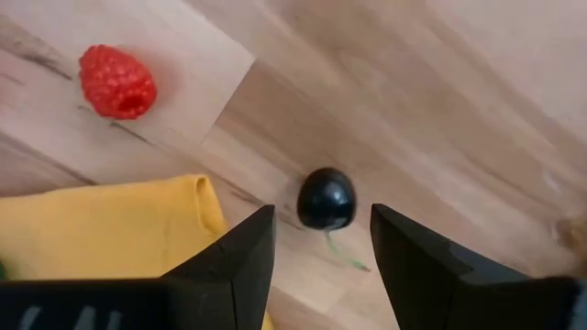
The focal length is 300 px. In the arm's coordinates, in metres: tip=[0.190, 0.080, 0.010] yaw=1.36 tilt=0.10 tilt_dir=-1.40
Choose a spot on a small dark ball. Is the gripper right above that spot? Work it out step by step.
Small dark ball: pixel (326, 198)
Going straight down, the gripper lands at: (327, 200)
Gap right in the image ≈ -0.001 m
Gap up in the image ≈ 0.000 m
Image right, in the arm's axes = (cos(yaw), sin(yaw)) = (cos(1.36), sin(1.36)) = (0.209, 0.978)
Image up, in the arm's axes = (-sin(yaw), cos(yaw)) = (-0.978, 0.209)
Move = gap right × image right + gap up × image up = -0.001 × (0.209, 0.978) + 0.000 × (-0.978, 0.209) = (0.000, -0.001) m
New position = tip + move = (0.190, 0.080) + (0.000, -0.001) = (0.190, 0.079) m
Length of the move = √(0.000² + (-0.001)²) = 0.001 m
Lined up (within 0.02 m)? 0.001 < 0.02, so yes
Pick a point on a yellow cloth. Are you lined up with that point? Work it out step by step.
Yellow cloth: pixel (115, 232)
Going straight down, the gripper lands at: (327, 200)
Gap right in the image ≈ -0.090 m
Gap up in the image ≈ -0.016 m
Image right, in the arm's axes = (cos(yaw), sin(yaw)) = (cos(1.36), sin(1.36)) = (0.209, 0.978)
Image up, in the arm's axes = (-sin(yaw), cos(yaw)) = (-0.978, 0.209)
Move = gap right × image right + gap up × image up = -0.090 × (0.209, 0.978) + (-0.016) × (-0.978, 0.209) = (-0.003, -0.091) m
New position = tip + move = (0.190, 0.080) + (-0.003, -0.091) = (0.187, -0.011) m
Length of the move = √((-0.003)² + (-0.091)²) = 0.091 m
Lined up (within 0.02 m)? 0.091 ≥ 0.02, so no
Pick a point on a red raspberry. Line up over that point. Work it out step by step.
Red raspberry: pixel (119, 87)
Going straight down, the gripper lands at: (327, 200)
Gap right in the image ≈ -0.071 m
Gap up in the image ≈ 0.045 m
Image right, in the arm's axes = (cos(yaw), sin(yaw)) = (cos(1.36), sin(1.36)) = (0.209, 0.978)
Image up, in the arm's axes = (-sin(yaw), cos(yaw)) = (-0.978, 0.209)
Move = gap right × image right + gap up × image up = -0.071 × (0.209, 0.978) + 0.045 × (-0.978, 0.209) = (-0.059, -0.060) m
New position = tip + move = (0.190, 0.080) + (-0.059, -0.060) = (0.131, 0.020) m
Length of the move = √((-0.059)² + (-0.060)²) = 0.084 m
Lined up to begin with (within 0.02 m)? 0.084 ≥ 0.02, so no
